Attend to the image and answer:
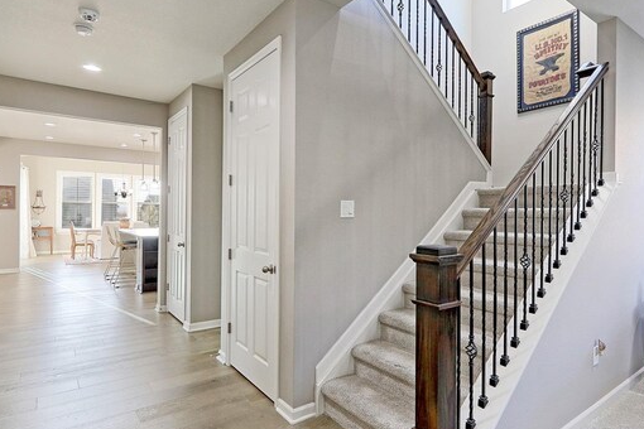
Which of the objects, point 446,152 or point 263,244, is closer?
point 263,244

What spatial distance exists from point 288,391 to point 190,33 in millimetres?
2726

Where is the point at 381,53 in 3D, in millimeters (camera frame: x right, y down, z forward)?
(448, -1196, 2967)

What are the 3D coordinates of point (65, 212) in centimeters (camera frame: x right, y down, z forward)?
(-720, -6, 1156)

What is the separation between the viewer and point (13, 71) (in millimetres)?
4078

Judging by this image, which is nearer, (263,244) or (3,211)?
(263,244)

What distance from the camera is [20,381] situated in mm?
3112

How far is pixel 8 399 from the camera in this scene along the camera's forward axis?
9.28ft

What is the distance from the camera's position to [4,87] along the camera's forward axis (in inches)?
166

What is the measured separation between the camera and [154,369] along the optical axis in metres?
3.36

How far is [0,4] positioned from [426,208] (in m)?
3.33

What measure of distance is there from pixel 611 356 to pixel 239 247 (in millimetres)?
2808

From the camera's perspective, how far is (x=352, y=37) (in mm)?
2810

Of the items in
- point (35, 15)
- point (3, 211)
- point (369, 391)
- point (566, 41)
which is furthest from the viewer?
point (3, 211)

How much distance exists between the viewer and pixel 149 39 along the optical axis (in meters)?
3.27

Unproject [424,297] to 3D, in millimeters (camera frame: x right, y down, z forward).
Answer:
(434, 348, 1680)

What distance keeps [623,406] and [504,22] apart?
414 centimetres

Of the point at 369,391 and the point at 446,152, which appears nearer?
the point at 369,391

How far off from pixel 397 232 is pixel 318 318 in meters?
0.90

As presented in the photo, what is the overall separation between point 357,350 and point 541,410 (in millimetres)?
1110

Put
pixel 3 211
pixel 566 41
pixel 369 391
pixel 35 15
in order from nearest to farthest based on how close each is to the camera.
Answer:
pixel 369 391
pixel 35 15
pixel 566 41
pixel 3 211

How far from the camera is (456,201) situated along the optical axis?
351 cm

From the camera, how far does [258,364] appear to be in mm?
2975
